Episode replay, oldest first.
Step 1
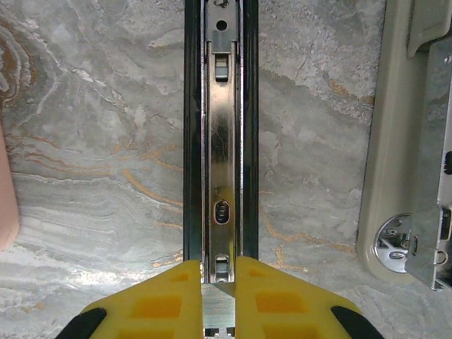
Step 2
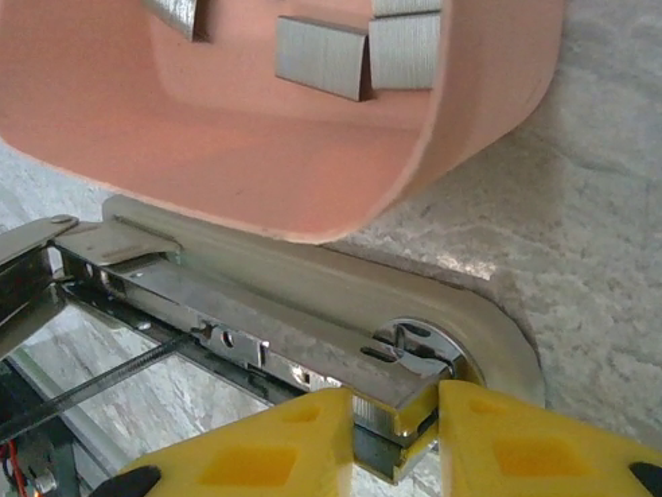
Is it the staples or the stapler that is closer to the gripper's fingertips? The stapler.
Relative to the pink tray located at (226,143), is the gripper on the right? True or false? True.
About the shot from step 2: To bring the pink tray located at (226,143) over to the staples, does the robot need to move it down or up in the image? Up.
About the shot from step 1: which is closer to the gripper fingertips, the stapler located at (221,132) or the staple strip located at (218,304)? The staple strip.
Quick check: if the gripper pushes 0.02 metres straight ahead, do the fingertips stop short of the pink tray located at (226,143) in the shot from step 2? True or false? True.
